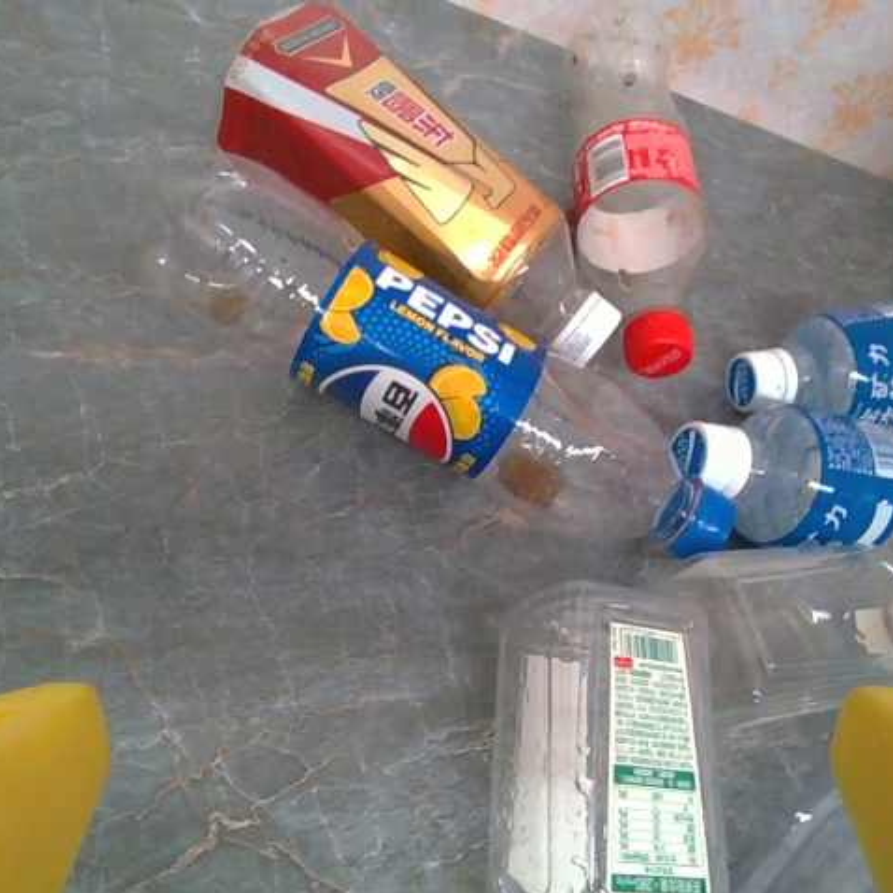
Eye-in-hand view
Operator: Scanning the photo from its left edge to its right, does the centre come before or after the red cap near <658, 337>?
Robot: before
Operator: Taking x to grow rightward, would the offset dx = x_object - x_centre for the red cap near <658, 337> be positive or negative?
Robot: positive
